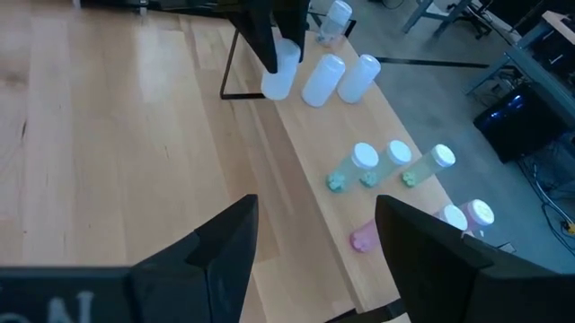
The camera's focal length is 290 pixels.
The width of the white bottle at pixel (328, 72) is 32 millimetres.
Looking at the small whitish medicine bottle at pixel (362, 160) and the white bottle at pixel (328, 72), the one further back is the white bottle.
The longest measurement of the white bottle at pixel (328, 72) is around 66 millimetres.
